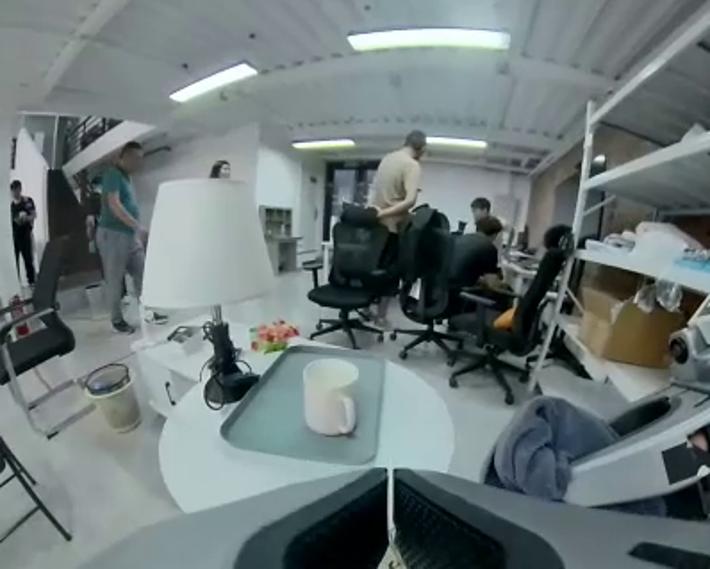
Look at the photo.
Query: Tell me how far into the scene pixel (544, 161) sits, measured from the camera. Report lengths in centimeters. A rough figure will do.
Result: 382cm
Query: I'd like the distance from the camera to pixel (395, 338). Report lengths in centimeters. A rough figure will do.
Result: 227cm
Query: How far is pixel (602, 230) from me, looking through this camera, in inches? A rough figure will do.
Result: 52in
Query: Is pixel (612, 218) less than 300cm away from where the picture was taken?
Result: Yes
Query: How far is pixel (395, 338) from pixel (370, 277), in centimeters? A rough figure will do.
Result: 57cm
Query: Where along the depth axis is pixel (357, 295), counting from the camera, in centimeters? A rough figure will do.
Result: 209cm
